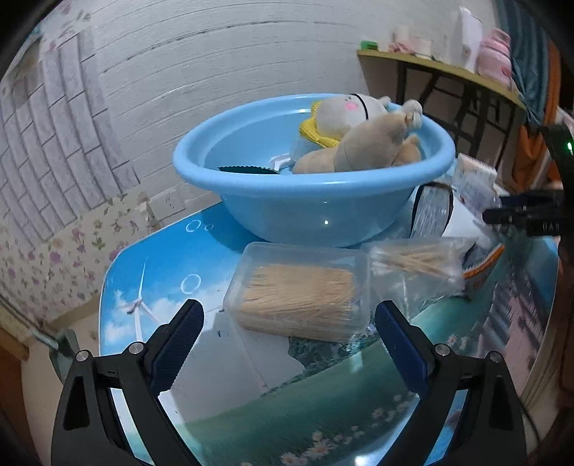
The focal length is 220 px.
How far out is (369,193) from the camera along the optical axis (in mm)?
96

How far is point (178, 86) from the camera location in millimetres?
458

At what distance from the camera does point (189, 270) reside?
19.3cm

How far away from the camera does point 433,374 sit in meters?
0.05

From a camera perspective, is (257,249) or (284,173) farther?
(284,173)

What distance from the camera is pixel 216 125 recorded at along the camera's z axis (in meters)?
0.22

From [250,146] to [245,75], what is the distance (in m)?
0.48

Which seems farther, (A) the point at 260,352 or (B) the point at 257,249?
(B) the point at 257,249

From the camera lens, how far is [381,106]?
0.591 feet

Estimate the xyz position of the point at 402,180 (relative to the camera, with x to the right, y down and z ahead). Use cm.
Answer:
(5.6, -2.9, 9.5)

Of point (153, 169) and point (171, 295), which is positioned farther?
point (153, 169)

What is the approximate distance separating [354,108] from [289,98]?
122mm

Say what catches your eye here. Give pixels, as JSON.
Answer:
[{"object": "clear toothpick box", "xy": [298, 290]}]

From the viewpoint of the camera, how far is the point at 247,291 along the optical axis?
168 millimetres

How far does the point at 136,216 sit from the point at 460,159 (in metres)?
0.89

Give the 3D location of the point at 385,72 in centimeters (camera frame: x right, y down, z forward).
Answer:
(43.6, -75.3, 70.4)

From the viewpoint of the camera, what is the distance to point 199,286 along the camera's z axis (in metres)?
0.18

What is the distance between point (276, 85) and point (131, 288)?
0.71 metres
